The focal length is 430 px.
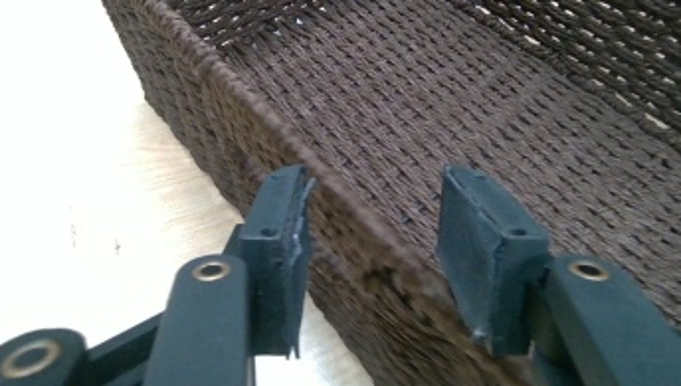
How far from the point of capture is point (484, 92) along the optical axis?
0.972 feet

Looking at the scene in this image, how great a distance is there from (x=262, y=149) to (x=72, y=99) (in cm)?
21.7

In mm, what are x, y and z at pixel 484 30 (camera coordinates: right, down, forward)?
(113, -128, 334)

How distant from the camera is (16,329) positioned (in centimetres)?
20.1

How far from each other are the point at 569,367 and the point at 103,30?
0.38 m

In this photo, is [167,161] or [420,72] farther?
[420,72]

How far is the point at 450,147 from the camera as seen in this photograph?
0.27 m

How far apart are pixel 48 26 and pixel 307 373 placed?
334 millimetres

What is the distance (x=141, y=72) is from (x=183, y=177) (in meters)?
0.07

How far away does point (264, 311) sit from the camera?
0.07 metres

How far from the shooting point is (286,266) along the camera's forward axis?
7.5 cm

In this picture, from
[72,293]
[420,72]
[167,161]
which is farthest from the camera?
[420,72]

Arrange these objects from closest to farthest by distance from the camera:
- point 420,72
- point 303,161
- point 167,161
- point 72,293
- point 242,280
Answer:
point 242,280
point 303,161
point 72,293
point 167,161
point 420,72

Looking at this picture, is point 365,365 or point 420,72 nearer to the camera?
point 365,365

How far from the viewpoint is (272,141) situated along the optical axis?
0.13m

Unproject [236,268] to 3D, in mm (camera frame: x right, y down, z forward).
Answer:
(-17, 12, 71)

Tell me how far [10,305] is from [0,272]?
0.070ft

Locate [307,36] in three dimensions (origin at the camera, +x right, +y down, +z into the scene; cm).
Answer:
(-2.5, -12.0, 32.3)

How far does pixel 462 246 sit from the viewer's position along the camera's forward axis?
0.290 ft

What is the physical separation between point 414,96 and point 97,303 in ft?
0.73

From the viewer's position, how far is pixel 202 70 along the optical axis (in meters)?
0.16

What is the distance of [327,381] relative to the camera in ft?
0.64

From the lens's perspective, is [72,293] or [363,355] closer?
[363,355]
